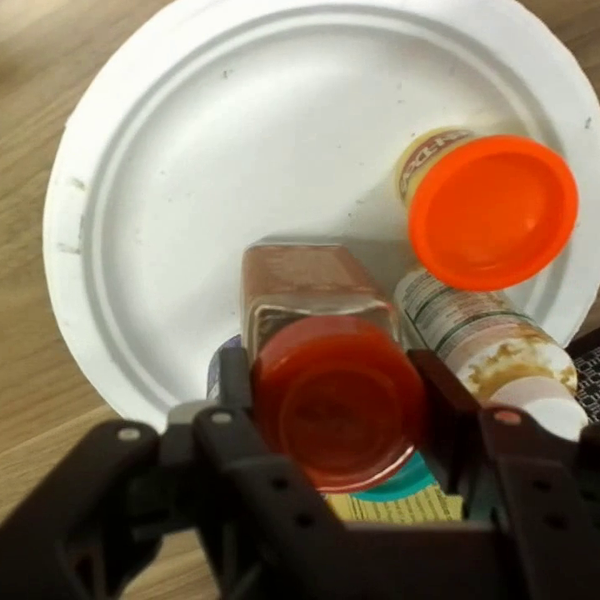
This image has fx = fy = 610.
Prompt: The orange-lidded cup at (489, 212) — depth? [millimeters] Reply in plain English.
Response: I'd say 193 mm.

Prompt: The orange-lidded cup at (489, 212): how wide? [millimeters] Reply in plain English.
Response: I'd say 53 mm.

